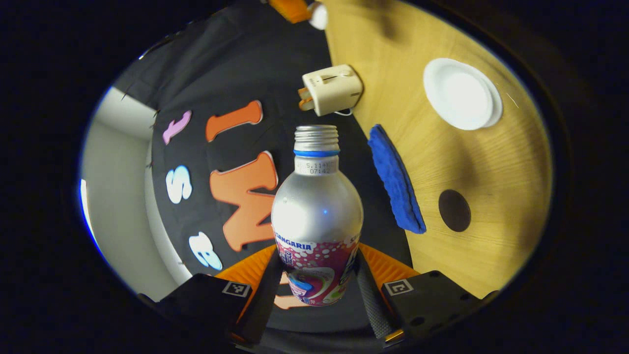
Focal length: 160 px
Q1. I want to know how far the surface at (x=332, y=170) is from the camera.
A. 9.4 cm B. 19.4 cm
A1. A

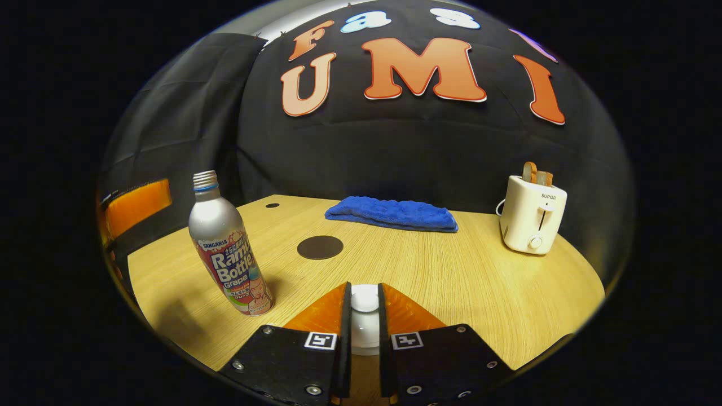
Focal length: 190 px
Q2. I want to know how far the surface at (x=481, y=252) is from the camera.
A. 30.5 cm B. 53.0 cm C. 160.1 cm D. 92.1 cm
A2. A

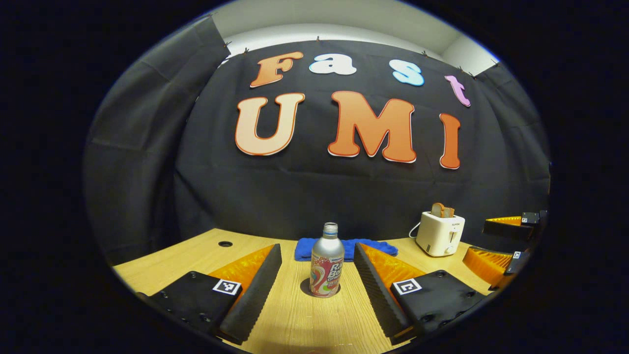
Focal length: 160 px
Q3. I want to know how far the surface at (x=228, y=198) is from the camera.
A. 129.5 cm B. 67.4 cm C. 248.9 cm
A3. B

